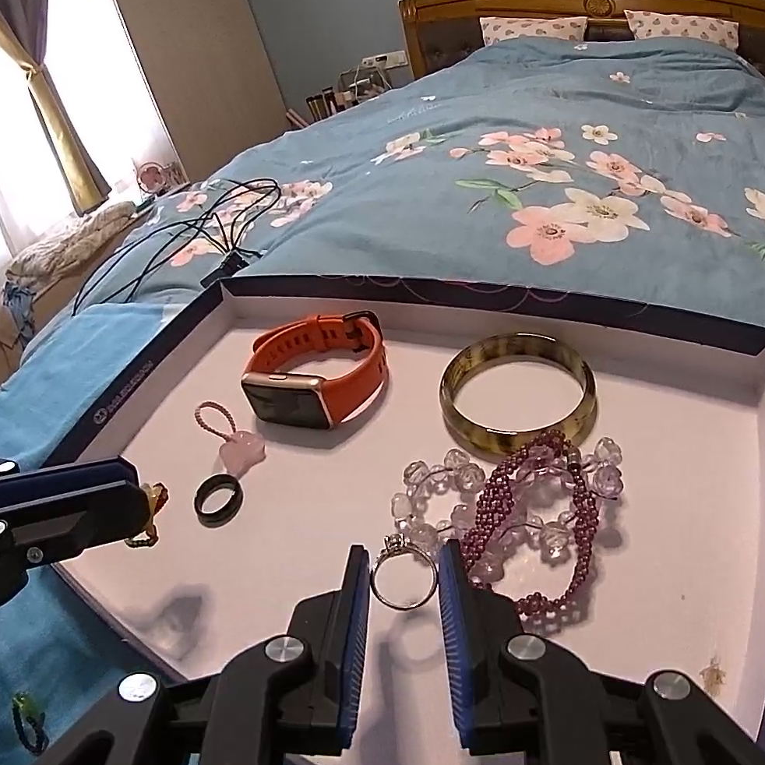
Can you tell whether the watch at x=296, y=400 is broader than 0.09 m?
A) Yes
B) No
B
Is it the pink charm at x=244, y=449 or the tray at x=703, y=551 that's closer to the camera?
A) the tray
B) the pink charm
A
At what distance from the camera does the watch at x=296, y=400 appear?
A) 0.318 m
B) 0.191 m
B
